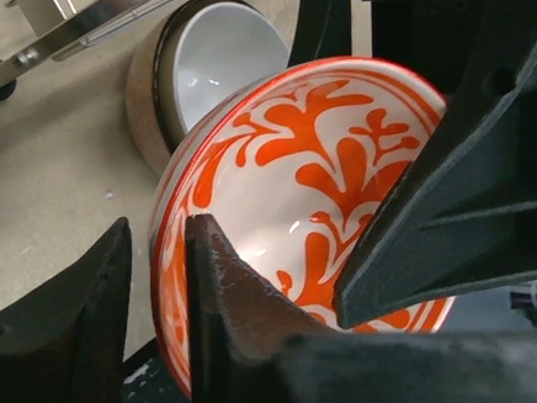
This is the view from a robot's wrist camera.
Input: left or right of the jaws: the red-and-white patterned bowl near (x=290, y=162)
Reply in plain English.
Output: Measured against the claw, the red-and-white patterned bowl near (x=290, y=162) lies right.
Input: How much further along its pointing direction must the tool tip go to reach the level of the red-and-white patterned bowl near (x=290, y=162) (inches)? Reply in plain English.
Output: The approach depth from the fingertips to the red-and-white patterned bowl near (x=290, y=162) is about 1.2 in.
